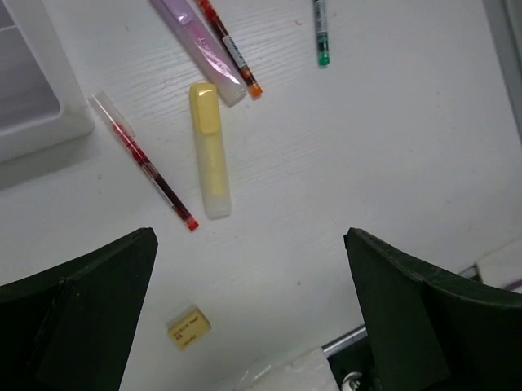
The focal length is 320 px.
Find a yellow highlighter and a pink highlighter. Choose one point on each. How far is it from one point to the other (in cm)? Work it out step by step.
Yellow highlighter: at (205, 116), depth ≈ 27.7 cm
Pink highlighter: at (180, 16), depth ≈ 27.0 cm
Difference across the image ≈ 8.6 cm
Depth difference = 27.7 − 27.0 = 0.7 cm
Straight-line distance = √(difference across the image² + depth difference²) = √(8.6² + 0.7²) = 8.6 cm
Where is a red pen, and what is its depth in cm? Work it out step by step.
Pixel: (100, 101)
Opposite edges: (95, 95), (196, 228)
Size in pixels = √((196 − 95)² + (228 − 95)²) = 167 px
Real size ≈ 14.2 cm
Depth = focal length × real size / size in pixels = 320 × 14.2 / 167 = 27.2 cm
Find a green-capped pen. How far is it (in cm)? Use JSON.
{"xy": [321, 45], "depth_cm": 30.6}
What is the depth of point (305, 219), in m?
0.32
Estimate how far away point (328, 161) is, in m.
0.32
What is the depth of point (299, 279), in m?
0.32
